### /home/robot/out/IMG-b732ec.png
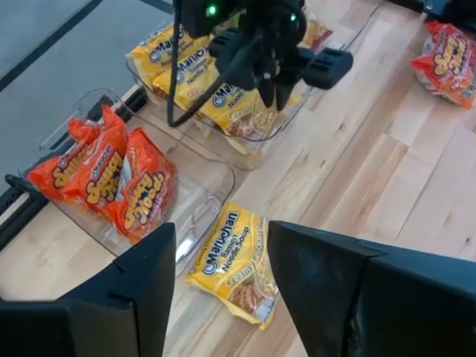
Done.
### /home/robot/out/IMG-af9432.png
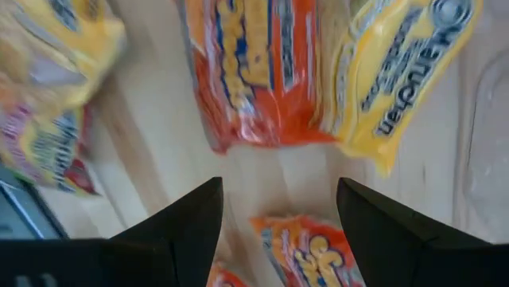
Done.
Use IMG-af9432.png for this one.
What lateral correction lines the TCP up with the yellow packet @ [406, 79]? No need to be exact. For the yellow packet @ [406, 79]: 90 mm to the right.
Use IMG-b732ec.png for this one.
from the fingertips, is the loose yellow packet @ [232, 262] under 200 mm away No
